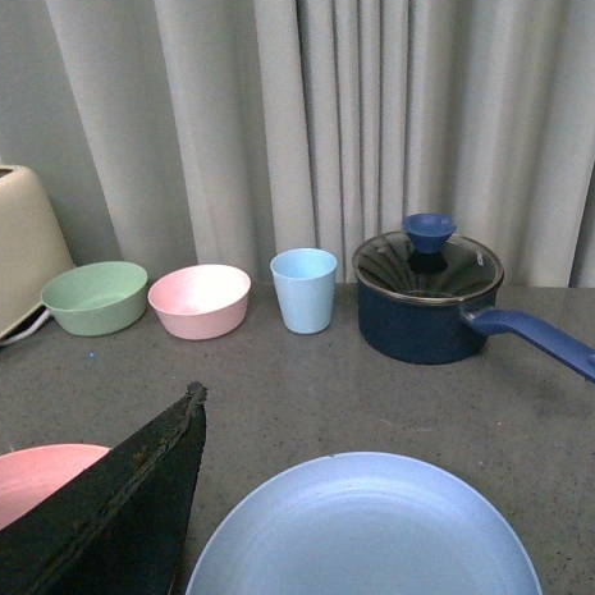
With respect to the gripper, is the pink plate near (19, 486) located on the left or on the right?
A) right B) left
B

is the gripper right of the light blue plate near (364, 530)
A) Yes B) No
A

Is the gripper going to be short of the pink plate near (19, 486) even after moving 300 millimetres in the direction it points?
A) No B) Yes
A

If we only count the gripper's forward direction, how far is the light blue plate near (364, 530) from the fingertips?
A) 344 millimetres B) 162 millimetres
B

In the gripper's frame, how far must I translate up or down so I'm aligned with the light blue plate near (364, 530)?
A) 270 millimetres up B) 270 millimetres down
B

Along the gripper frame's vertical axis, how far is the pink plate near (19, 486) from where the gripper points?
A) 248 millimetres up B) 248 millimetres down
B

